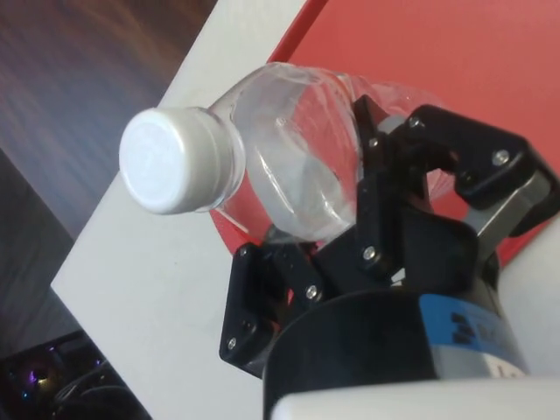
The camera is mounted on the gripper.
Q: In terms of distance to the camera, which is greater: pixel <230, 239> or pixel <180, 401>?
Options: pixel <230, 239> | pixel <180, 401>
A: pixel <180, 401>
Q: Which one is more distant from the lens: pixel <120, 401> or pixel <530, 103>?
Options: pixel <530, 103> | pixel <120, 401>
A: pixel <120, 401>
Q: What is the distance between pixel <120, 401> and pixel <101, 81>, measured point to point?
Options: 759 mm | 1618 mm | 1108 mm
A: 1108 mm
